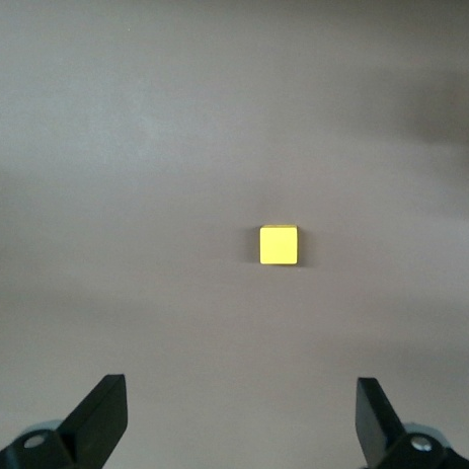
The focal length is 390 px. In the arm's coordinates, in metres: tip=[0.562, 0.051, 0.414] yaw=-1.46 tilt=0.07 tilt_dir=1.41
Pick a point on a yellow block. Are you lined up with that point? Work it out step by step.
Yellow block: at (279, 238)
Going straight down, the gripper lands at: (279, 261)
Offset right in the image ≈ 0.000 m
Offset up in the image ≈ 0.032 m
Image right, in the arm's axes = (cos(yaw), sin(yaw)) = (cos(-1.46), sin(-1.46)) = (0.111, -0.994)
Image up, in the arm's axes = (-sin(yaw), cos(yaw)) = (0.994, 0.111)
Move = offset right × image right + offset up × image up = 0.000 × (0.111, -0.994) + 0.032 × (0.994, 0.111) = (0.032, 0.004) m
Goal = tip + move = (0.562, 0.051) + (0.032, 0.004) = (0.594, 0.055) m
Distance to move = √(0.032² + 0.004²) = 0.032 m
Lined up (within 0.02 m)? 0.032 ≥ 0.02, so no
